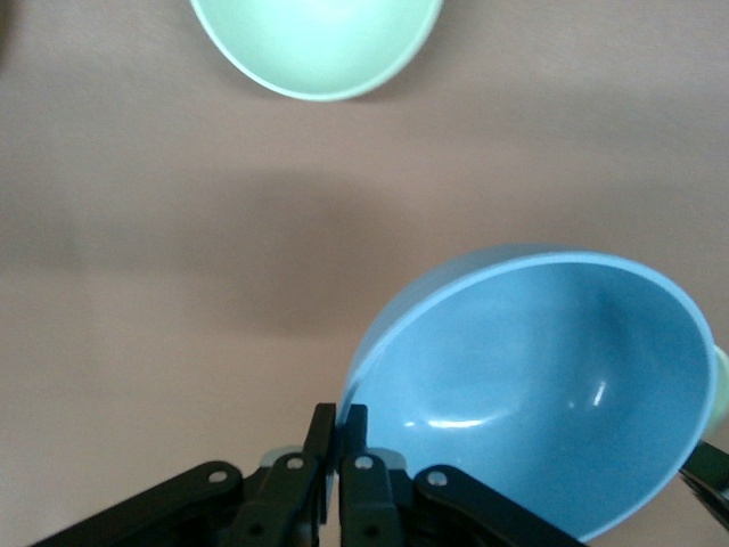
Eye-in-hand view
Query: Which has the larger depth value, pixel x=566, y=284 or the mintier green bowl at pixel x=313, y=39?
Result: I'd go with the mintier green bowl at pixel x=313, y=39.
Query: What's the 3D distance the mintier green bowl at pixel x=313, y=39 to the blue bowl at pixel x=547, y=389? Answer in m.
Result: roughly 0.239 metres
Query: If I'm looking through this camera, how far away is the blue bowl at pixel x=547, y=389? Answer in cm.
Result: I'd say 18.8 centimetres.
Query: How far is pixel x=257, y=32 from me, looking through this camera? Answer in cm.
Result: 26.0 centimetres, roughly.
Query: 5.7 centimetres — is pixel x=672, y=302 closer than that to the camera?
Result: no
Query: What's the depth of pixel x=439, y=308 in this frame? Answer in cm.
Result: It's about 17.4 centimetres away.
